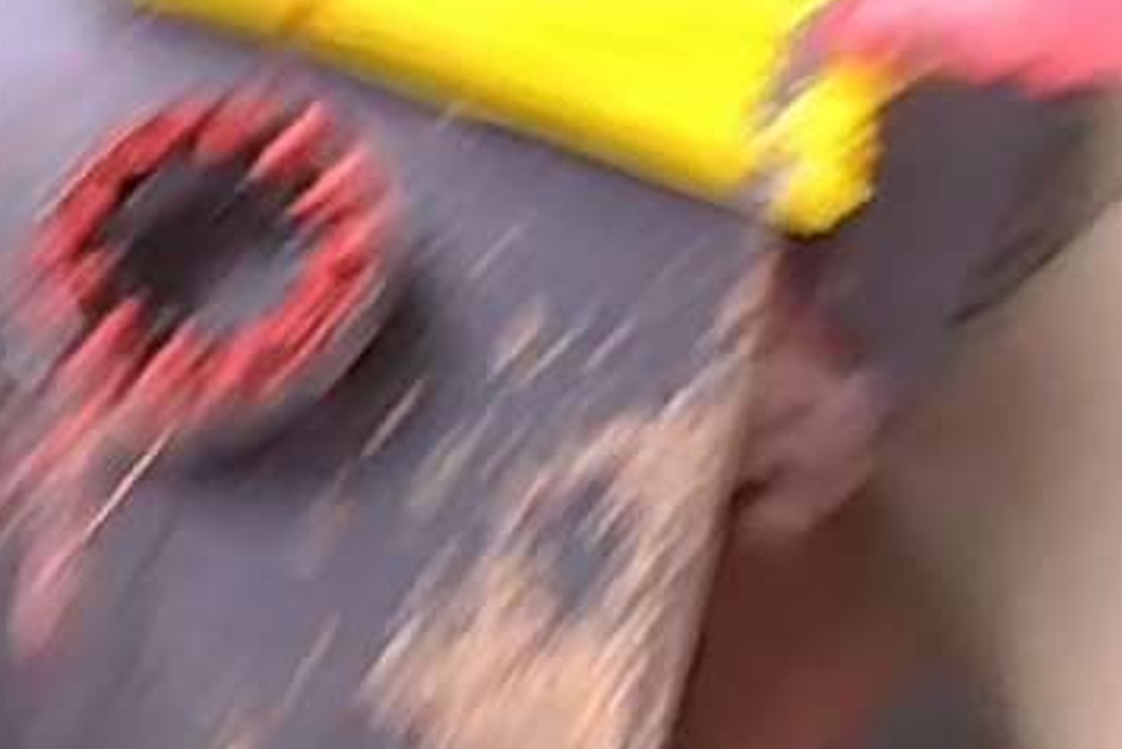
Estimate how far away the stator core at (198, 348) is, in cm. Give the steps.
Endpoints: (24, 271), (400, 271)
Actual size ≈ 9.5 cm
Size in the image = 400 - 24 = 376 px
Focal length ≈ 1880 px
Distance from the camera = focal length * actual size / size in the image = 1880 * 9.5 / 376 = 47.5 cm
